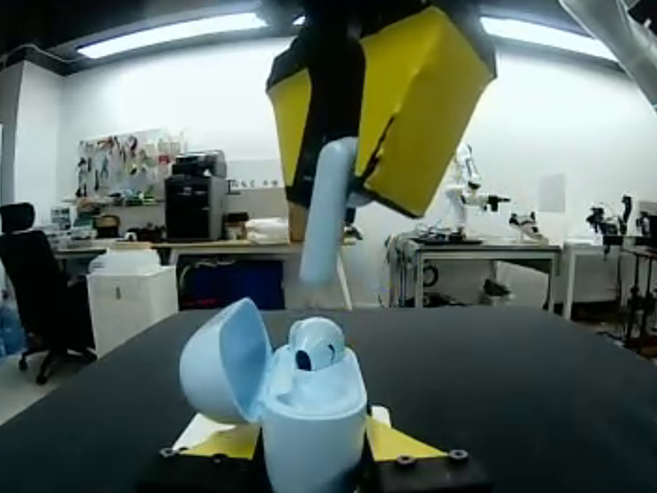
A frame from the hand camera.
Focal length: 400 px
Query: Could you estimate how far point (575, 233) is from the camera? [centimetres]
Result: ~286.0 centimetres
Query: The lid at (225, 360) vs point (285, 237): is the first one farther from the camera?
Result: no
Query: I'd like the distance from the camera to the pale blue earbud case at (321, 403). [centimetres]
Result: ~8.6 centimetres
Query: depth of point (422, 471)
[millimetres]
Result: ~74 millimetres
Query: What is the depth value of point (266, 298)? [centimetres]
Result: ~280.3 centimetres
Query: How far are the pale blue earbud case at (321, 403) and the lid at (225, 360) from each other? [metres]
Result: ~0.024 metres
